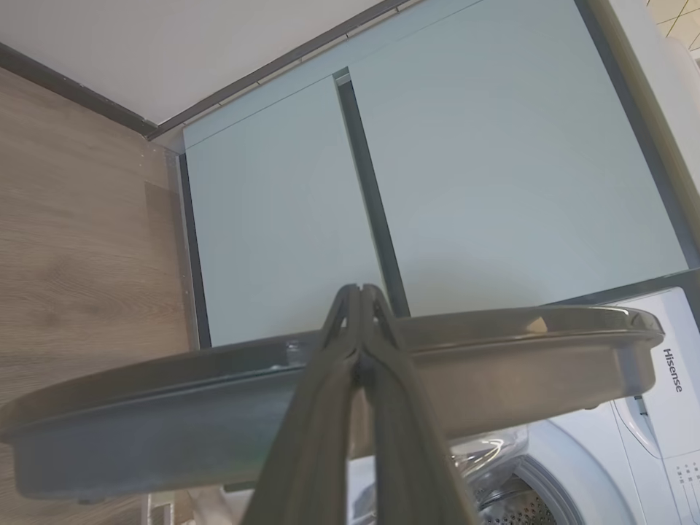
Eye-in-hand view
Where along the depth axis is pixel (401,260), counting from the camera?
56.3cm

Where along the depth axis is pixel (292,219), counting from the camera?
66.8cm

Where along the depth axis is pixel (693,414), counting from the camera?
39.3cm

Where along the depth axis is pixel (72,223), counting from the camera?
66.8cm

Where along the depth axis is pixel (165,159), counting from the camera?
92.1cm

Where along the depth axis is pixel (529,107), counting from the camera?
51.4cm

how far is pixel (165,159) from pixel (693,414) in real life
111.5cm

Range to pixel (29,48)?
65.3cm

